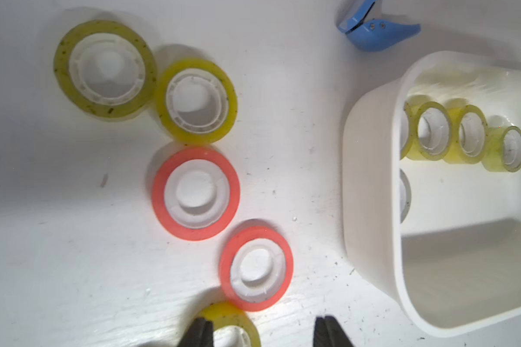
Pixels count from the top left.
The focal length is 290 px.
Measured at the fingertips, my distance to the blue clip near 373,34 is twenty centimetres.
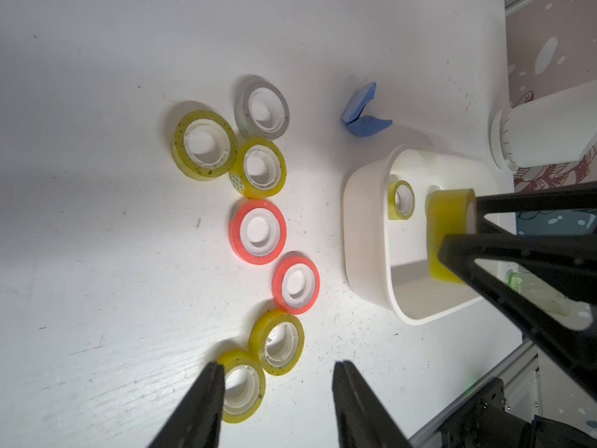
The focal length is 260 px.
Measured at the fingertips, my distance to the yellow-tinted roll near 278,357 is fifteen centimetres.
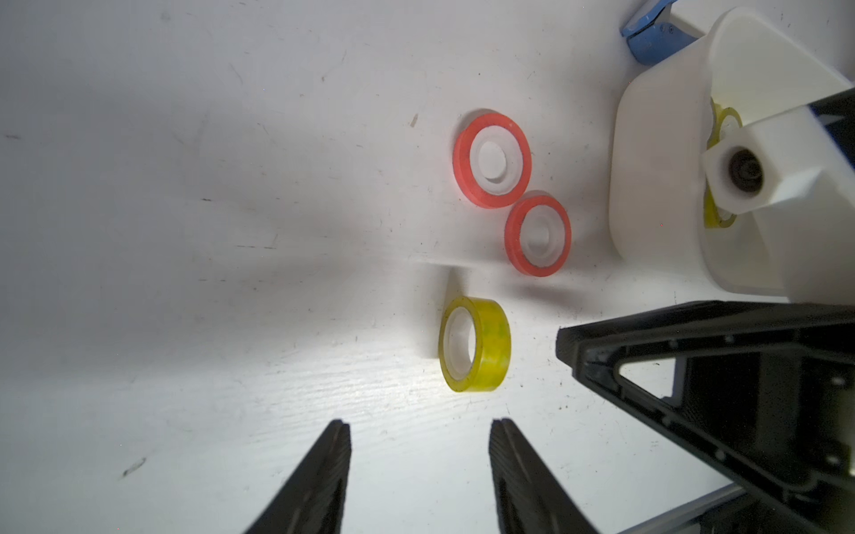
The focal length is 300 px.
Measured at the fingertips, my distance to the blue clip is thirty centimetres.
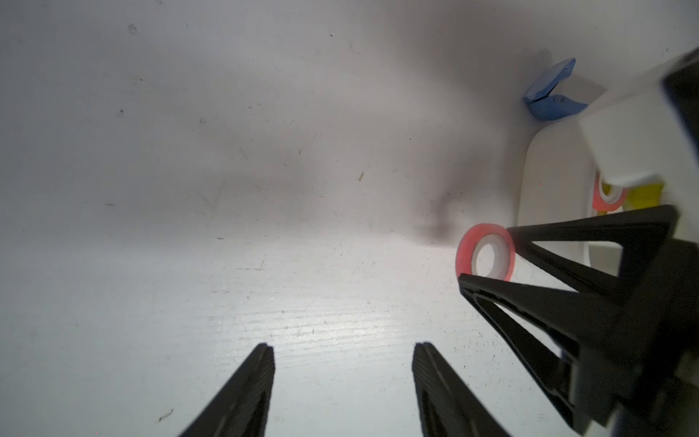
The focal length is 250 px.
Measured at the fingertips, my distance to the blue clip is twenty-eight centimetres.
